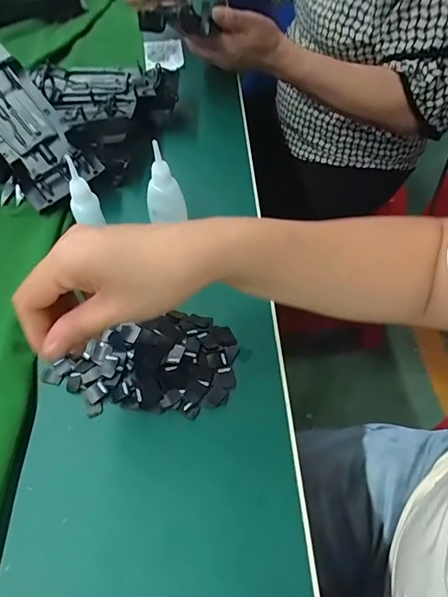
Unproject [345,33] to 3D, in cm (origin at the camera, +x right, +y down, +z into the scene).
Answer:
(16.6, -35.9, 61.4)

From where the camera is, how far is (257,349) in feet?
1.04

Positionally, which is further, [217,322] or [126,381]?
[217,322]

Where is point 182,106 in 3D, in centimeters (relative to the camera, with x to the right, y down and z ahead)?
(-4.9, -22.7, 53.0)

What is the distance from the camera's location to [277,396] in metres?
0.29

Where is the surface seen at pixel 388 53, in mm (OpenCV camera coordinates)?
(214, -319, 588)

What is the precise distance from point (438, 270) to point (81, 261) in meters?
0.24

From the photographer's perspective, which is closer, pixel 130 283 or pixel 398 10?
pixel 130 283

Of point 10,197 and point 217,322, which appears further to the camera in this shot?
point 10,197

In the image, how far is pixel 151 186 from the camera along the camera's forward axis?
0.37 meters

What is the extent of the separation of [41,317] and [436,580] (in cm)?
31.6

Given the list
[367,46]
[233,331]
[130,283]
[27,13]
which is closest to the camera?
[130,283]

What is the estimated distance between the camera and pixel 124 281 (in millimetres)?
216

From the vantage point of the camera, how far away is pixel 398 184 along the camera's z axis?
82.8 cm

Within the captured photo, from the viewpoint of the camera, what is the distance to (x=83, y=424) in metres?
0.28

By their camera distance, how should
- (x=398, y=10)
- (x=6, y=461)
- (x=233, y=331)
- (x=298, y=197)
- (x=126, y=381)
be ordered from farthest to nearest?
(x=298, y=197) > (x=398, y=10) > (x=233, y=331) > (x=126, y=381) > (x=6, y=461)

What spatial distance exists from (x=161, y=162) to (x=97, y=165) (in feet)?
0.34

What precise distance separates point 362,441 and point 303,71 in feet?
1.51

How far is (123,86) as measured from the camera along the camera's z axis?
1.630 ft

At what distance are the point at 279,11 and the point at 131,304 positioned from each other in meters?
0.81

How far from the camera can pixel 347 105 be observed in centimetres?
61.1

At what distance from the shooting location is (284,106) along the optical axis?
2.581 feet

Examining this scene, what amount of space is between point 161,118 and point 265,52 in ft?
0.53
